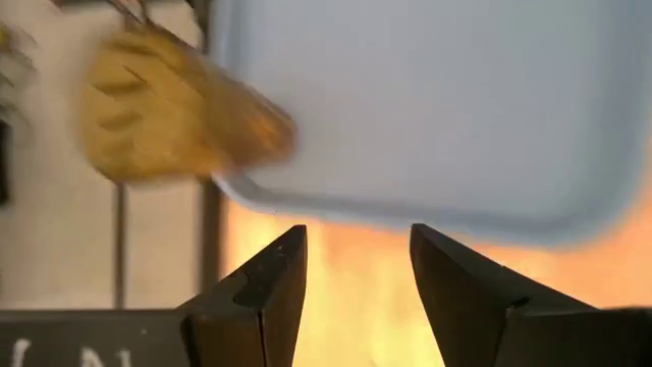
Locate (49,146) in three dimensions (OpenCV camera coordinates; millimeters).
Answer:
(-367, -54, 429)

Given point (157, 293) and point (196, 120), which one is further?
point (157, 293)

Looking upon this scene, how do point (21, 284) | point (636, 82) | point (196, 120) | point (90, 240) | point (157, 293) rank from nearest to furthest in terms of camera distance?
point (196, 120) < point (636, 82) < point (157, 293) < point (90, 240) < point (21, 284)

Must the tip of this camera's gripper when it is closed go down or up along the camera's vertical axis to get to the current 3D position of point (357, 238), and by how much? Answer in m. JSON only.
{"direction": "down", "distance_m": 0.027}

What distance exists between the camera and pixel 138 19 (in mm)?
376

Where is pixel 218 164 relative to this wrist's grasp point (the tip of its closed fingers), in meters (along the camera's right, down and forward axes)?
(-0.087, -0.035, 0.121)

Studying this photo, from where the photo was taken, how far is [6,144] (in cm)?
45.6

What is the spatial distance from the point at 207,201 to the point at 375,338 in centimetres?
21.6

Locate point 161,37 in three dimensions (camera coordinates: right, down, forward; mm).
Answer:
(-89, -80, 174)

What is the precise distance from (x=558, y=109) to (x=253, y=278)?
0.880ft

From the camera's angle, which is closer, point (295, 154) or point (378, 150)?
point (378, 150)

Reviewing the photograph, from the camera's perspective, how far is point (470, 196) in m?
0.266

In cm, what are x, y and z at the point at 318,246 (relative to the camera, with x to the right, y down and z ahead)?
(-1.0, 5.6, 31.1)

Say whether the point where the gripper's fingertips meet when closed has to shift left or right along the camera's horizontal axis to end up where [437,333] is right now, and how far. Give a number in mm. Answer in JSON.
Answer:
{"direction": "right", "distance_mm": 19}

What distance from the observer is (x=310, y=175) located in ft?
1.015

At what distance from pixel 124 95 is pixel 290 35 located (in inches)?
7.14

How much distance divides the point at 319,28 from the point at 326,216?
0.172 meters

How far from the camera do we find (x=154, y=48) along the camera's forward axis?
16.9 centimetres

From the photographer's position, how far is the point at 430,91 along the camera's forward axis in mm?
273

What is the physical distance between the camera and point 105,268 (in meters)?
0.400

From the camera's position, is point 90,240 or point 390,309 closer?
point 390,309

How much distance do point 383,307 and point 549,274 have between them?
0.440 ft

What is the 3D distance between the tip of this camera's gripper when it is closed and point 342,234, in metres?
0.195

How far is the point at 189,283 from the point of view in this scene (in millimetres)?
358

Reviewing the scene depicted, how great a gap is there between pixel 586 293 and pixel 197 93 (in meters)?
0.302

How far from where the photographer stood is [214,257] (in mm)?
347

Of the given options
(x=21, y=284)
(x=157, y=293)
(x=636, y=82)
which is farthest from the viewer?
(x=21, y=284)
